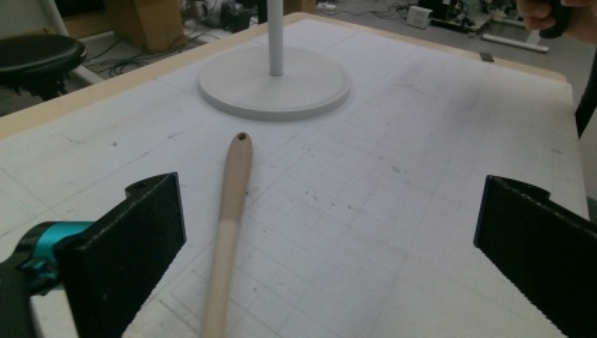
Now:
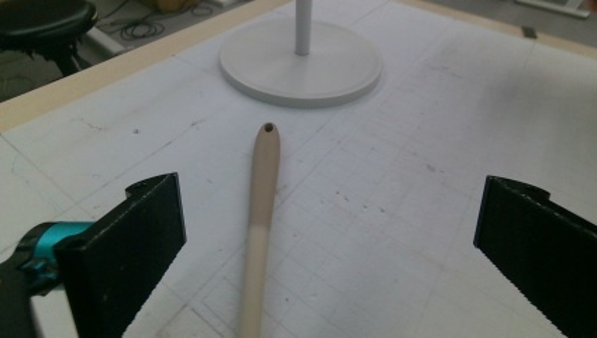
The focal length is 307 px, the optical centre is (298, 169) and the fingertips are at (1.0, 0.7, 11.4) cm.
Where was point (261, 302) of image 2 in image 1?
[228, 291]
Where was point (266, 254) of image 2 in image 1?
[236, 248]
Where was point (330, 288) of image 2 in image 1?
[297, 277]
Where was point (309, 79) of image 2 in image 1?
[282, 95]
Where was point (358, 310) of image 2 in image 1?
[324, 296]
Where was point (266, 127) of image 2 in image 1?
[240, 136]
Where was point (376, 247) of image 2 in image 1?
[343, 239]
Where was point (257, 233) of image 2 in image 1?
[226, 227]
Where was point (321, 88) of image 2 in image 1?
[293, 102]
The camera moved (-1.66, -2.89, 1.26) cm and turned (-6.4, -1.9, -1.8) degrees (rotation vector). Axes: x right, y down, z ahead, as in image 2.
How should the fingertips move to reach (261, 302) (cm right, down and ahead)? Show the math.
Match in image 1: (228, 291)
Lens distortion: small
Without the rotation = (228, 291) rotated by (6.4, 1.9, 1.8) degrees = (238, 250)
Parallax in y = 250 - 302 = -52 px
Pixels from centre = 250 - 169 = 81 px
Depth = (focal length * move down - pixels from centre * move ahead) / parallax = (307 * (-2.89) - 81 * 1.26) / (-52) = (-887.23 - 102.06) / (-52) = -989.29 / (-52) = 19.0 cm
Right of the camera = (x - centre x) * depth / focal length = (261 - 298) * 19.0 / 307 = -2.3 cm
Down from the camera = (y - centre y) * depth / focal length = (302 - 169) * 19.0 / 307 = 8.2 cm
Offset = (right, down, depth) - fingertips = (-2.3, 8.2, 19.0) - (1.0, 0.7, 11.4) = (-3.3, 7.5, 7.6) cm
If I closed now, would that point be between the fingertips? no
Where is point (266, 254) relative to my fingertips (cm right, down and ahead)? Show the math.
Match in image 1: (236, 248)
Lens distortion: small
Without the rotation = (236, 248) rotated by (6.4, 1.9, 1.8) degrees = (246, 210)
Parallax in y = 210 - 254 = -44 px
Pixels from centre = 210 - 169 = 41 px
Depth = (focal length * move down - pixels from centre * move ahead) / parallax = (307 * (-2.89) - 41 * 1.26) / (-44) = (-887.23 - 51.66) / (-44) = -938.89 / (-44) = 21.3 cm
Right of the camera = (x - centre x) * depth / focal length = (266 - 298) * 21.3 / 307 = -2.2 cm
Down from the camera = (y - centre y) * depth / focal length = (254 - 169) * 21.3 / 307 = 5.9 cm
Offset = (right, down, depth) - fingertips = (-2.2, 5.9, 21.3) - (1.0, 0.7, 11.4) = (-3.2, 5.2, 9.9) cm
If I closed now, would that point be between the fingertips? no
